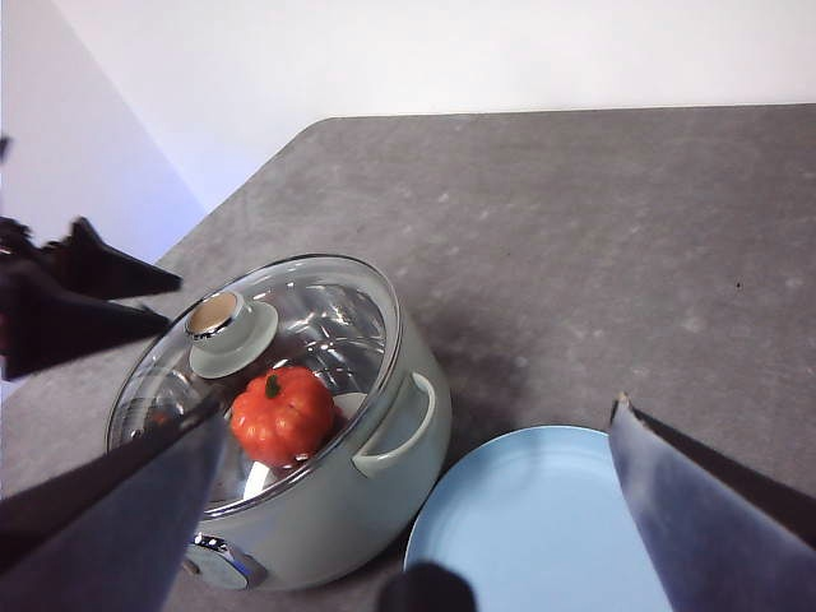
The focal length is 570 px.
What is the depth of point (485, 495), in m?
0.09
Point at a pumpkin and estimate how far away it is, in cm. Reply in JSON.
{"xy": [282, 413], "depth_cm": 43.0}
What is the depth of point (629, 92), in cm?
72.2
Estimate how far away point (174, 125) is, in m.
1.32
